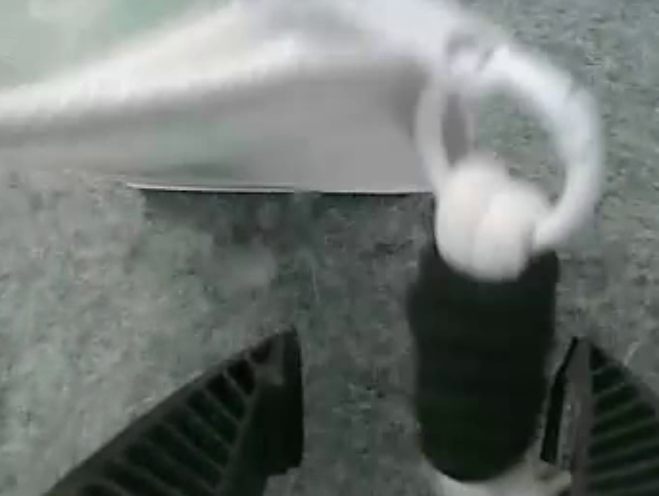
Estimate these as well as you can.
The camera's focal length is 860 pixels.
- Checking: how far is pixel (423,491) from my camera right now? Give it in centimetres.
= 21.3
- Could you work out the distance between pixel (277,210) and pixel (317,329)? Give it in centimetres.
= 4.9
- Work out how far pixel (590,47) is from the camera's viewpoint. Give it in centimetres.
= 31.2
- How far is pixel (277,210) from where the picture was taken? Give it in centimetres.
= 27.8
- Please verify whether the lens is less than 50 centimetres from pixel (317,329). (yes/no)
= Yes.
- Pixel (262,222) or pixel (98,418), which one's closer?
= pixel (98,418)
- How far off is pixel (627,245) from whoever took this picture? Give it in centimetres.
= 25.0
